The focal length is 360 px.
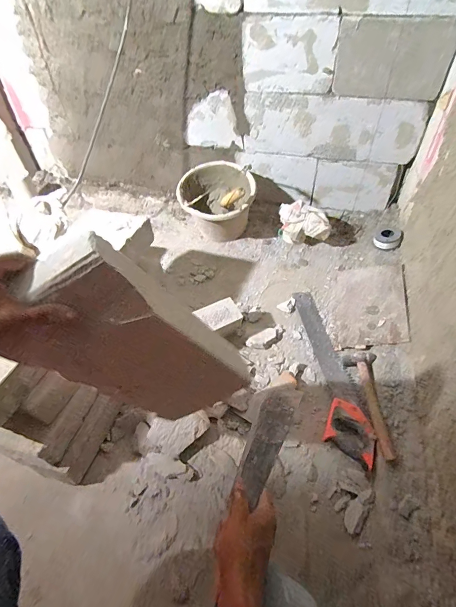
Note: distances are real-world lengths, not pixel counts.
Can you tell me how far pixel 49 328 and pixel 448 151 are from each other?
40.30 inches

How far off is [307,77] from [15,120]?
1157 millimetres

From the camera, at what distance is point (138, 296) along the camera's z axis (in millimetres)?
424

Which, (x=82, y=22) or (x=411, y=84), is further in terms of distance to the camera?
(x=82, y=22)

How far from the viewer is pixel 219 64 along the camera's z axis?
44.67 inches

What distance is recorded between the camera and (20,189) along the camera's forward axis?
1513mm

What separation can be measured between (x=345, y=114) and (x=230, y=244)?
1.886ft

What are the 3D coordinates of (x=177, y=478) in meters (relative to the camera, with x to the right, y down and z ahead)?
(-0.114, 0.397, 0.807)

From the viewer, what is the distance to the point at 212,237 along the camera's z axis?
136.7 centimetres

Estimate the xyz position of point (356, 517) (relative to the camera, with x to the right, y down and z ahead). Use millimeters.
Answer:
(269, 451, 748)

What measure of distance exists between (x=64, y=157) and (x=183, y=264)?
77.8cm

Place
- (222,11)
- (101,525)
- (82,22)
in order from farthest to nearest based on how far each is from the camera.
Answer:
(82,22) → (222,11) → (101,525)

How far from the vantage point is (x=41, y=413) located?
0.726 metres

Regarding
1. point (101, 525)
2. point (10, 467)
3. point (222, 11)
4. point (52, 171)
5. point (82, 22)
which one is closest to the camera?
point (101, 525)

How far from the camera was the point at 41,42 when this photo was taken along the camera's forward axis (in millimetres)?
1218

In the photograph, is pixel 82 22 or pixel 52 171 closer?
pixel 82 22

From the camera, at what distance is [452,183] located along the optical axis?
2.779 feet

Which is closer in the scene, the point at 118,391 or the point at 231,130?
the point at 118,391

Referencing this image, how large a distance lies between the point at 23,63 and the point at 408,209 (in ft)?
4.878

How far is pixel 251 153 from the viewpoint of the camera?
1.316 meters

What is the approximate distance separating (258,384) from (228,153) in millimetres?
872

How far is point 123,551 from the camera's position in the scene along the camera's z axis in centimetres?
73.0

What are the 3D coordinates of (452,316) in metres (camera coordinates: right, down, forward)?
(0.459, 0.027, 0.727)
